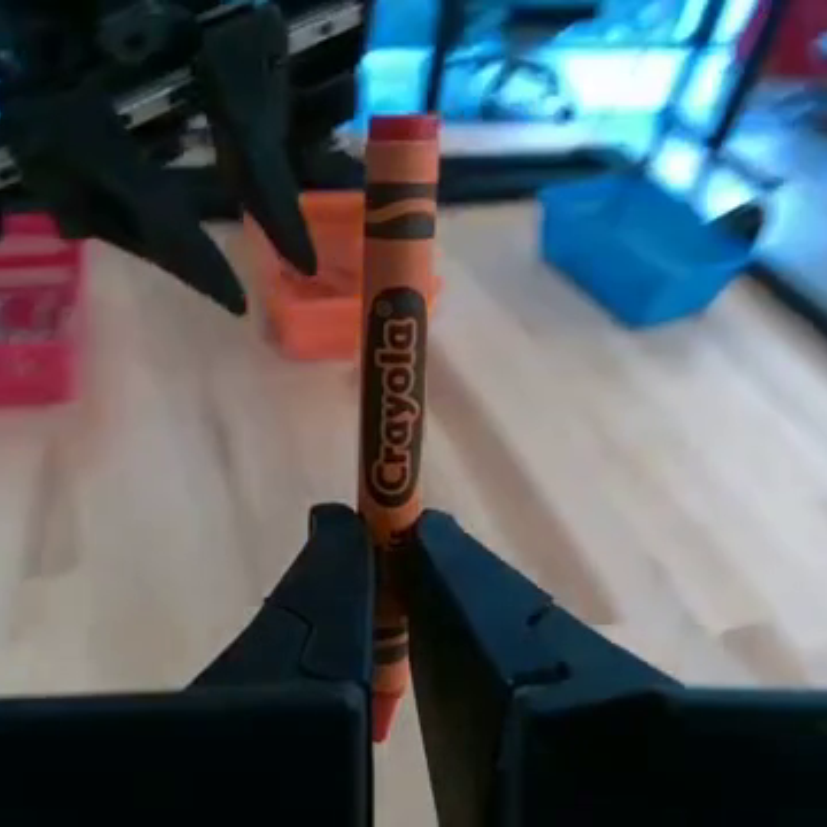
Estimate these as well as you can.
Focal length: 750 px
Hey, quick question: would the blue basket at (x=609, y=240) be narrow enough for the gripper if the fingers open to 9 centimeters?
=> nope
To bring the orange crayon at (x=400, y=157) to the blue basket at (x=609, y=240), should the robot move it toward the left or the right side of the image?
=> right
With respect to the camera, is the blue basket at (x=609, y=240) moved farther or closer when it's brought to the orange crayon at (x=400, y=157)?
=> closer
